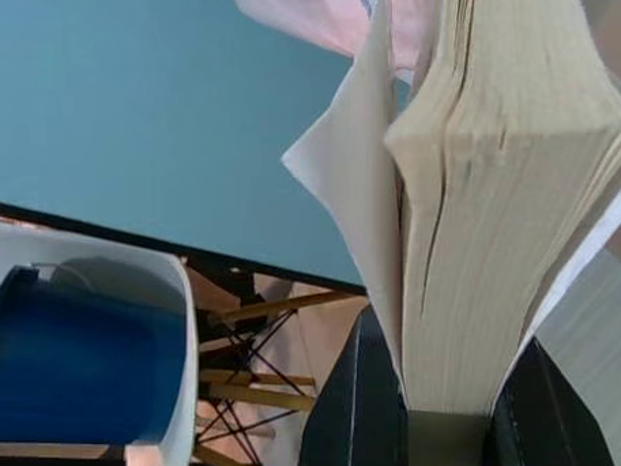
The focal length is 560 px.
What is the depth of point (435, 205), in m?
0.06
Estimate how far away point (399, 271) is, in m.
0.07
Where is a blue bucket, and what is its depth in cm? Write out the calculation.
Pixel: (57, 374)
Edge pixels: (52, 442), (97, 293)
Apparent size = √((97 - 52)² + (442 - 293)²) = 156 px
Actual size ≈ 24.9 cm
Depth = focal length · actual size / apparent size = 560 · 24.9 / 156 = 89.4 cm
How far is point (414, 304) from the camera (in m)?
0.07
